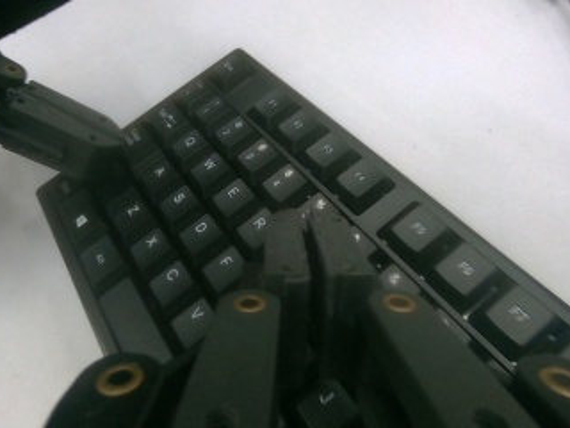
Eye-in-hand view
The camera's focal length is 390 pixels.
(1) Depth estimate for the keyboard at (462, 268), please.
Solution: 12.3 centimeters or so.
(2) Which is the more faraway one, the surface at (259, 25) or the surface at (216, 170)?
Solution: The surface at (259, 25) is further away.
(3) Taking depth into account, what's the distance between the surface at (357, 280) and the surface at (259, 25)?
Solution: roughly 21.5 centimeters
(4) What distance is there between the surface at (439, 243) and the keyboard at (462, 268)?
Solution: Somewhere around 1.1 centimeters.
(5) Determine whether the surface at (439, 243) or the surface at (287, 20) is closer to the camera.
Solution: The surface at (439, 243), by the look of it.
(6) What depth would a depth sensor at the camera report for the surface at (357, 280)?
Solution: The depth is 7.2 centimeters.
